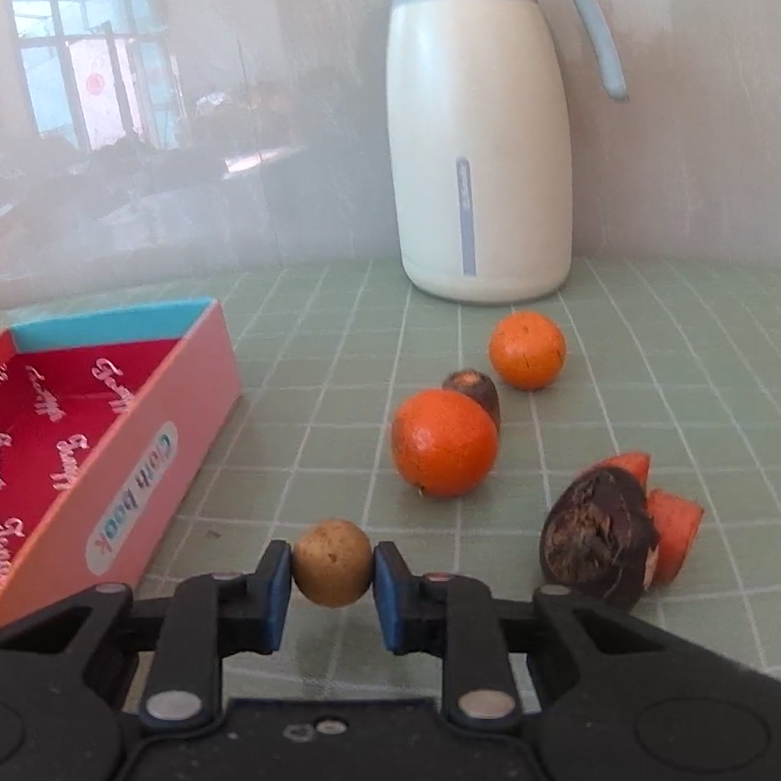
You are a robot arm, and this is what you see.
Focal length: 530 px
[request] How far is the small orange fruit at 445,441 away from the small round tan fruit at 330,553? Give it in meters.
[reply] 0.080 m
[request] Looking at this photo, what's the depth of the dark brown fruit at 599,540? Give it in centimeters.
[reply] It's roughly 13.6 cm from the lens.
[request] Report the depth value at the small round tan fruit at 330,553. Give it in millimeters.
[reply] It's 124 mm away.
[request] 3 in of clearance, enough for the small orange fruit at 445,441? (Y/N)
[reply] Y
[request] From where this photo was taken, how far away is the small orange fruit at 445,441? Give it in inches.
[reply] Roughly 7.4 in from the viewpoint.
